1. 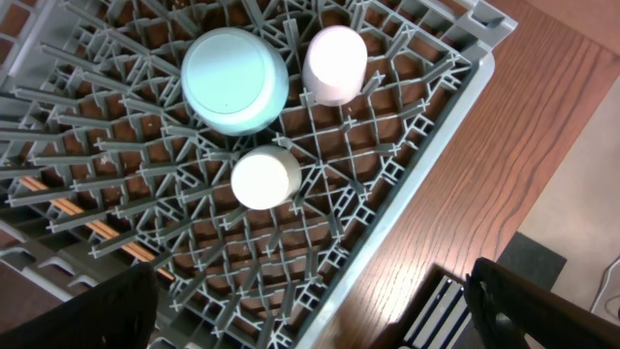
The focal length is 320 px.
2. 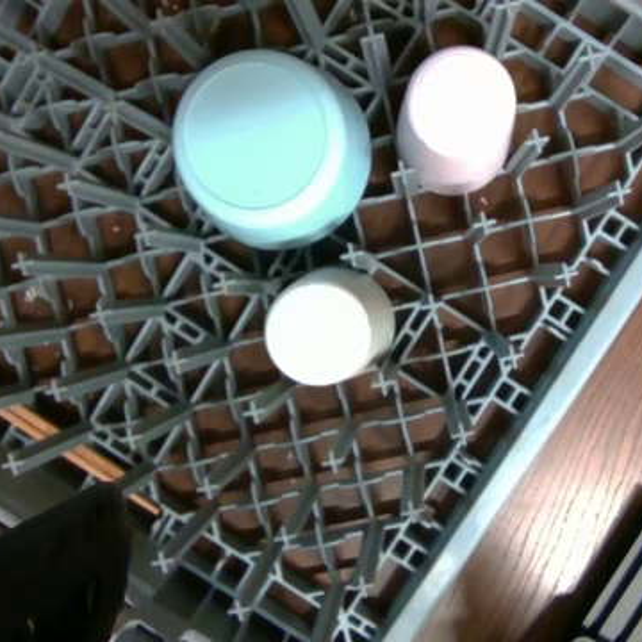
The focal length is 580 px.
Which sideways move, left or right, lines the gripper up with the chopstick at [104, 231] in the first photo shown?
left

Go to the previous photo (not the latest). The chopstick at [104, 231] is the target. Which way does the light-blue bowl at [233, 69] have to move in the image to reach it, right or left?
left

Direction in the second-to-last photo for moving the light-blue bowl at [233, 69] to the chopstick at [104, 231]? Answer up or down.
down

